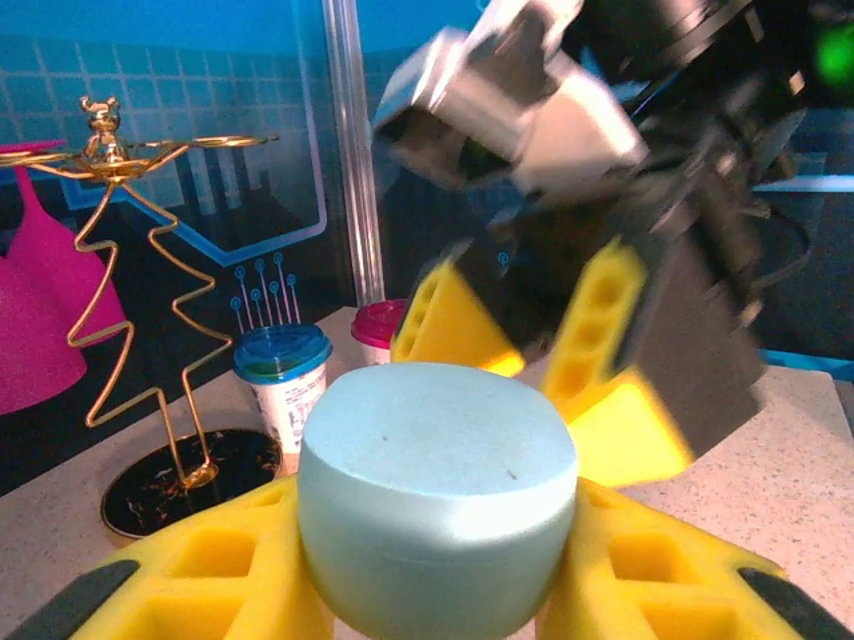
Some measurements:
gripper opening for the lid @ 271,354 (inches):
3.7
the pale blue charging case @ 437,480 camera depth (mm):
62
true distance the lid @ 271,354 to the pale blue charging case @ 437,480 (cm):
45.5
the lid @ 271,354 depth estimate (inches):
19.4
